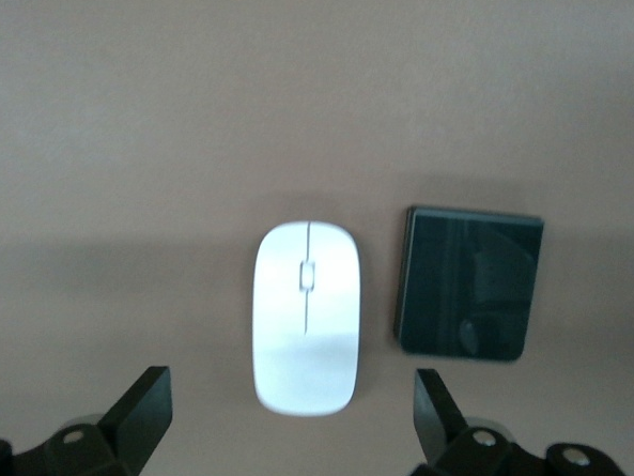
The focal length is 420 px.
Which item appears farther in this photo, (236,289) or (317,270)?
(236,289)

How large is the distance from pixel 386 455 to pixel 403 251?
0.417 ft

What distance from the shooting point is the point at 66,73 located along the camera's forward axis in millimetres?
225

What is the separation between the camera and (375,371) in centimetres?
24.6

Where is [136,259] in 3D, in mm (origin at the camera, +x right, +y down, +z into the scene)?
(-104, 12, 238)

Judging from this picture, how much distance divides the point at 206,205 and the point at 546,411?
23.6 centimetres

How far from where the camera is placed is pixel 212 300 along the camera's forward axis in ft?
0.791

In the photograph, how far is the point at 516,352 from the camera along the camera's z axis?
22.9 centimetres

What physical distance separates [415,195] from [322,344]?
9.7 cm

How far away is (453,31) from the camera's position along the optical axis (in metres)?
0.221

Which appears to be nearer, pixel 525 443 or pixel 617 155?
pixel 617 155

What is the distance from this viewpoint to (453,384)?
0.807ft

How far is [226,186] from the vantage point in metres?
0.233

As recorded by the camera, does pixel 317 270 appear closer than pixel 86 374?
Yes

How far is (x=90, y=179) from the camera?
0.232m

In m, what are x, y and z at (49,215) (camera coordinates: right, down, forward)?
(-0.153, -0.013, 0.235)

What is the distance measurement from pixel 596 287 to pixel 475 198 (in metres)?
0.089

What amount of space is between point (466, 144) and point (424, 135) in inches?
0.94

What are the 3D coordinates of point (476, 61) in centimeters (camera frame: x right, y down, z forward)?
(8.6, -9.6, 22.3)

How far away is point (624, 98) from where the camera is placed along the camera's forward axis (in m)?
0.225

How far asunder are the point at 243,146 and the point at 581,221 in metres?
0.196
